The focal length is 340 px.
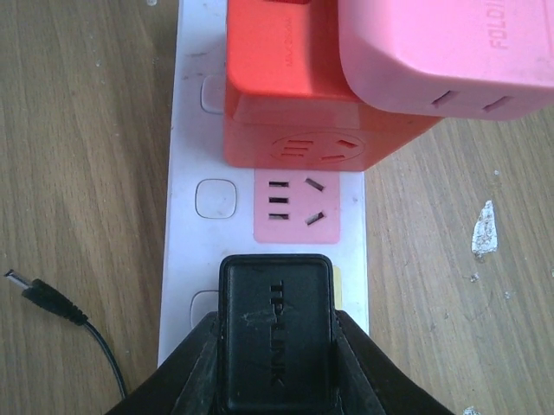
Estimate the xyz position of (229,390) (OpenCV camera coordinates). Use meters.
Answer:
(-0.010, 0.039, 0.074)

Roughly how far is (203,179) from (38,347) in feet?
0.349

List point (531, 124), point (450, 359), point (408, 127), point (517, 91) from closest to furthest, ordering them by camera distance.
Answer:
point (517, 91), point (408, 127), point (450, 359), point (531, 124)

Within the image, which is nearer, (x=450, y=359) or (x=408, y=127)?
(x=408, y=127)

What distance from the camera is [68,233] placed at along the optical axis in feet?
0.512

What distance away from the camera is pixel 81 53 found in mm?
170

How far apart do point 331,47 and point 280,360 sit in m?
0.072

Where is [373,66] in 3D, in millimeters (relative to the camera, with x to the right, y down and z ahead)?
(18, -27, 64)

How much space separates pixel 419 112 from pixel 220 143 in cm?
8.1

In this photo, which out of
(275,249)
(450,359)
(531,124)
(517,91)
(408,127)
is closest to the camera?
(517,91)

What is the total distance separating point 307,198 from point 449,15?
0.261 feet

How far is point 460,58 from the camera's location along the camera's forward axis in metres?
0.063

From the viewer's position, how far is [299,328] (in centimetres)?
7.7

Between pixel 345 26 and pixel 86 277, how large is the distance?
0.148 metres

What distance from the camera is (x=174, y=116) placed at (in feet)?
0.450

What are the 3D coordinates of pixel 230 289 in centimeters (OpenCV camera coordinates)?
(-1.0, 1.8, 7.9)

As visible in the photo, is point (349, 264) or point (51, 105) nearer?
point (349, 264)

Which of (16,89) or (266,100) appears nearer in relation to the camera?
(266,100)

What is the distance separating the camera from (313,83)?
0.076m

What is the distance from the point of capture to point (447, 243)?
166mm

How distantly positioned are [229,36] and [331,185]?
0.239 feet

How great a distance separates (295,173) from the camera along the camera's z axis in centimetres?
13.4

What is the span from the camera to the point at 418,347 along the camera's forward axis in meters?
0.157
